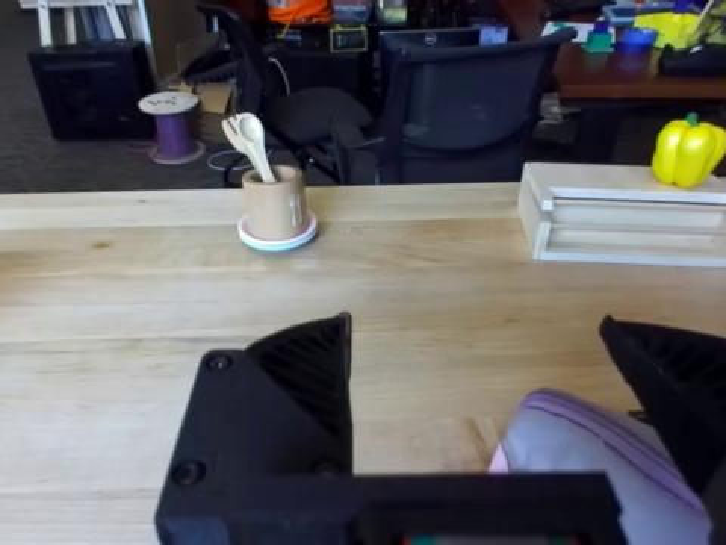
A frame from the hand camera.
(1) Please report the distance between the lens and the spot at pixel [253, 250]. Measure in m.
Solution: 0.523
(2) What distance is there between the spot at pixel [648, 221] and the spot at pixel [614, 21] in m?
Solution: 1.339
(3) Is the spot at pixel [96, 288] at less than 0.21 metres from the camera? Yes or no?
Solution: no
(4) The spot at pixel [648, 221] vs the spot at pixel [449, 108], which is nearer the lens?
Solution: spot at pixel [648, 221]
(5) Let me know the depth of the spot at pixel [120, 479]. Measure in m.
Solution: 0.333
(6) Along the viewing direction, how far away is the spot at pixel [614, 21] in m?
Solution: 1.591
